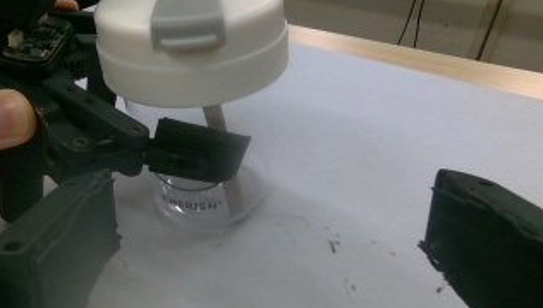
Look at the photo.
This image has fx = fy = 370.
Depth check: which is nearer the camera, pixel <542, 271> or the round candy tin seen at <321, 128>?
I don't see a round candy tin.
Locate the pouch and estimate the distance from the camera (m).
I can't spot any pouch.
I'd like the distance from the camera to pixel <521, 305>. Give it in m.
0.073 meters
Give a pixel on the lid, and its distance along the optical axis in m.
<191, 52>, 0.129 meters
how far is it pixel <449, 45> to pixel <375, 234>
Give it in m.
1.366 meters
